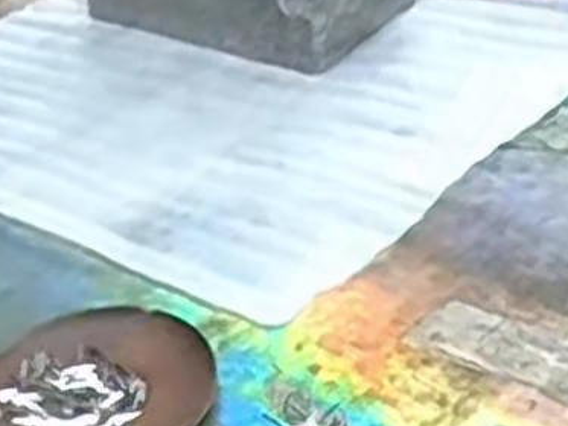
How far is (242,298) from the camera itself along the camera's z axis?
1.930 ft

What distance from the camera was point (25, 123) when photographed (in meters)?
0.782

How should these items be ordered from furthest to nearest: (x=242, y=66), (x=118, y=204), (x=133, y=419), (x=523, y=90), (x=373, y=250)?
(x=242, y=66) → (x=523, y=90) → (x=118, y=204) → (x=373, y=250) → (x=133, y=419)

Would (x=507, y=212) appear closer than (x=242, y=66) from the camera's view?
Yes

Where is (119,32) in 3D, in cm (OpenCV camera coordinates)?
(-13.4, -14.6, 92.0)

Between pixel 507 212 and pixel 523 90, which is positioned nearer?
pixel 507 212

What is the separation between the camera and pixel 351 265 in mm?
607

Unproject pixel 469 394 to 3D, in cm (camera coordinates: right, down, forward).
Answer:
(8.6, 8.4, 51.0)

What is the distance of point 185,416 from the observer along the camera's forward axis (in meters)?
0.509

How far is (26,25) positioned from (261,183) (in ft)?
1.225

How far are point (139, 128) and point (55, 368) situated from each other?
0.853ft

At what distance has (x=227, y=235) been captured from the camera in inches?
25.33

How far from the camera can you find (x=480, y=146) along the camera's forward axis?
71.0 cm

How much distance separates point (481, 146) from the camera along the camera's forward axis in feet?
2.328

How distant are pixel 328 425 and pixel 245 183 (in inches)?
8.64

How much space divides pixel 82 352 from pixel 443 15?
0.456 meters

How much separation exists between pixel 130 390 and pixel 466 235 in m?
0.213

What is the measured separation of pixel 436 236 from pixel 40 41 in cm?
43.5

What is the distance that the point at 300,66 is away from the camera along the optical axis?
0.820 metres

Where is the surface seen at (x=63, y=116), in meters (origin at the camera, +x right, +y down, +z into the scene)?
(-0.155, -0.068, 0.788)

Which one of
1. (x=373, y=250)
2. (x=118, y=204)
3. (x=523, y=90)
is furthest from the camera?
(x=523, y=90)

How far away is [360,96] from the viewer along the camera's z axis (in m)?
0.769

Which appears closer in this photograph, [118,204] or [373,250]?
[373,250]
